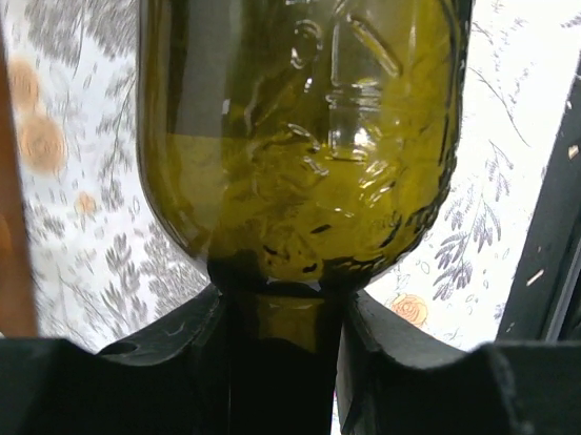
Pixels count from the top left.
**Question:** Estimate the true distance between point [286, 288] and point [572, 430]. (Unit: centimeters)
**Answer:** 6.9 cm

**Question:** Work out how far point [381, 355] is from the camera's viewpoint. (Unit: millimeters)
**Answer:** 71 mm

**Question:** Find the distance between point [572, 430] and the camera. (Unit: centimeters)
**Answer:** 3.0 cm

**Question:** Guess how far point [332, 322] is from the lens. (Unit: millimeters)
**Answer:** 109 mm

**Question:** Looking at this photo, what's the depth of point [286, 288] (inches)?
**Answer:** 3.8 in

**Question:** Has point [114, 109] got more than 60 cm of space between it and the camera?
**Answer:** no

